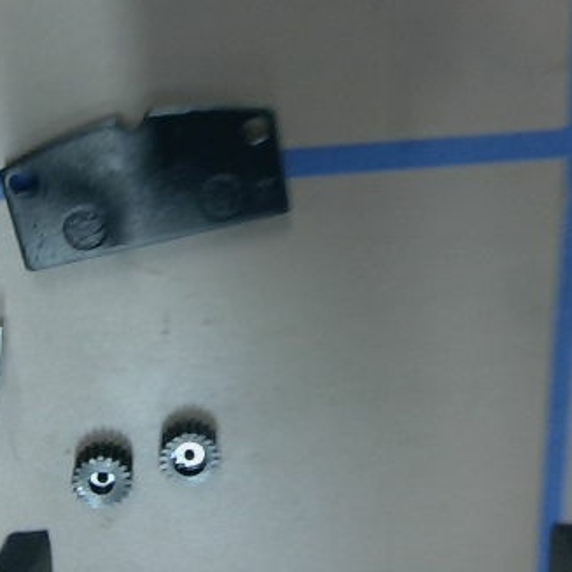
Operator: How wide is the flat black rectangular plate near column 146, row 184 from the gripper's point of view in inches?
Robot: Approximately 1.6 inches
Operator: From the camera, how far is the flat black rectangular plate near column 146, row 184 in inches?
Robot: Approximately 10.3 inches
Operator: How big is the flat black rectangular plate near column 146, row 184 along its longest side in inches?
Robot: Approximately 3.5 inches
